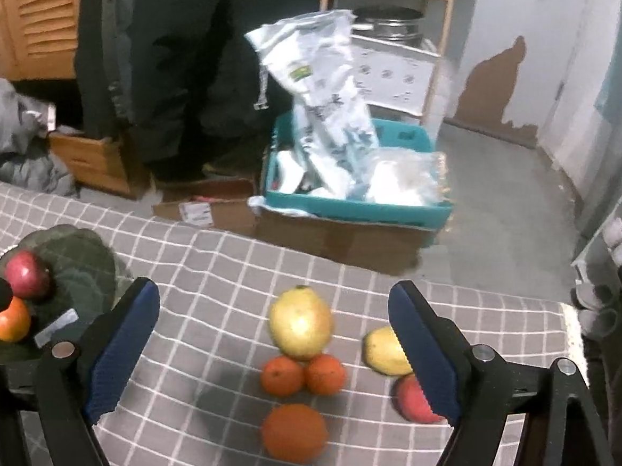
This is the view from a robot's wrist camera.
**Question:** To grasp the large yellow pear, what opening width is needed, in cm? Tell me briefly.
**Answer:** The large yellow pear measures 6.8 centimeters across.

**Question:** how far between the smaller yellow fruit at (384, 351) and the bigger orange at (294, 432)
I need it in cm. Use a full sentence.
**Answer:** Measured point to point, the smaller yellow fruit and the bigger orange are 12.5 centimeters apart.

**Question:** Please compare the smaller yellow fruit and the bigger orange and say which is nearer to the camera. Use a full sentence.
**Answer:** Weighing the smaller yellow fruit against the bigger orange for camera distance, the nearer is the bigger orange.

